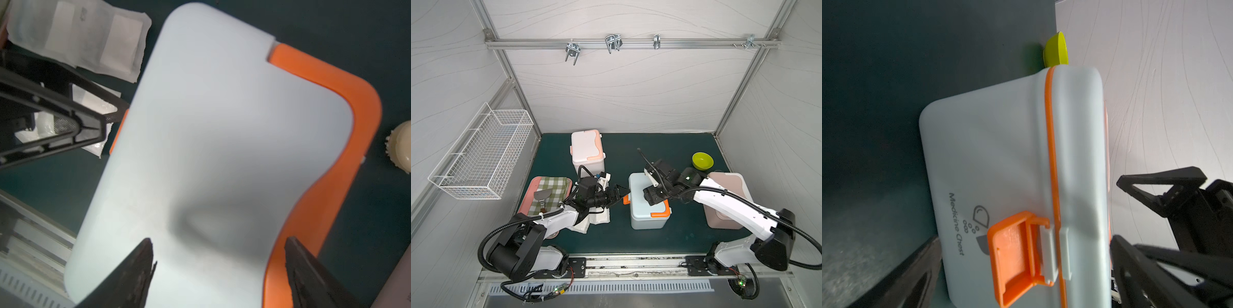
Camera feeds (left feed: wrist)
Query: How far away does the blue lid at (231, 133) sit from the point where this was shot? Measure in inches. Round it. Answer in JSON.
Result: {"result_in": 4}
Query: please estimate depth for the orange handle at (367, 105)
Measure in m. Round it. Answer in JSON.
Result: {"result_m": 0.10}
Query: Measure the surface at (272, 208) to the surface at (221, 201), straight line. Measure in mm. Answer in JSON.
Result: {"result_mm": 32}
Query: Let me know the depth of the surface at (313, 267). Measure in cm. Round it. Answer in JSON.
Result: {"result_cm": 7}
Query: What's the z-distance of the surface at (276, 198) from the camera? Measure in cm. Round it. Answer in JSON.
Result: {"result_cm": 11}
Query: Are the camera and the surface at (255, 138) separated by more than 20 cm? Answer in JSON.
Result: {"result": false}
